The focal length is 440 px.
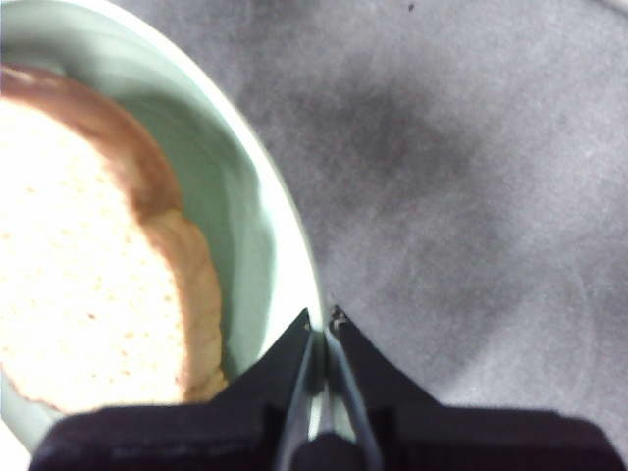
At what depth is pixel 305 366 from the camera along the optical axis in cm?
9.8

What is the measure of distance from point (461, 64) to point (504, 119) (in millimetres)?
38

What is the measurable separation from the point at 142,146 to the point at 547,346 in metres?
0.178

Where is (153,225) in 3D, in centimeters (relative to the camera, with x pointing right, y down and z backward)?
(-5.6, -0.3, -14.6)

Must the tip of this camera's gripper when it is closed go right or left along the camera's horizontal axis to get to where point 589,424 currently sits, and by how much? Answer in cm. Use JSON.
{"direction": "right", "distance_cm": 3.5}

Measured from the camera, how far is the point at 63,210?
148mm

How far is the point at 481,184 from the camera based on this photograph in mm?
209

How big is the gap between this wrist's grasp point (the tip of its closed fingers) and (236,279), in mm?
48

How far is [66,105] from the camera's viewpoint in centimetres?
14.0

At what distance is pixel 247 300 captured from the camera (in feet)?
0.542

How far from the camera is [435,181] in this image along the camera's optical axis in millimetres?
220

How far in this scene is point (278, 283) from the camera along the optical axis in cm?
15.3

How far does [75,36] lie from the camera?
148 millimetres

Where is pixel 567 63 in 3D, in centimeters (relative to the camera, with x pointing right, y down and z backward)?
(11.3, -7.9, -20.4)

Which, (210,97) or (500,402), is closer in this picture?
(210,97)

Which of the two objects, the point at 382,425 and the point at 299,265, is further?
the point at 299,265

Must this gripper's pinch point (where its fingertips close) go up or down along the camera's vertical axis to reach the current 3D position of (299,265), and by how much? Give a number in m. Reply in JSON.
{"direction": "up", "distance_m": 0.018}

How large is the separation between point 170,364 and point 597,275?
0.172 meters

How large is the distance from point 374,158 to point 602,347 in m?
0.134

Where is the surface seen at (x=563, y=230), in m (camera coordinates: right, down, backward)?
(0.104, -0.002, -0.191)

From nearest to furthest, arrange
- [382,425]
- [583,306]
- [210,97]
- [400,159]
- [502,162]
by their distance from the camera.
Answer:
[382,425] → [210,97] → [583,306] → [502,162] → [400,159]

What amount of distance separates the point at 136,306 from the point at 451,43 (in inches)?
7.64

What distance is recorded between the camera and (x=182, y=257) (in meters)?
0.150

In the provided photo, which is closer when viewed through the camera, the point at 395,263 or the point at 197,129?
the point at 197,129

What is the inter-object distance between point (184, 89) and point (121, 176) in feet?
0.113

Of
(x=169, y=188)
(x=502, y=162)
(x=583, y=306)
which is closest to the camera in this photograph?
(x=169, y=188)

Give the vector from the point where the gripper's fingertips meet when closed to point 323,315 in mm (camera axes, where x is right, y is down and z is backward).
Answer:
(1, -4, 15)
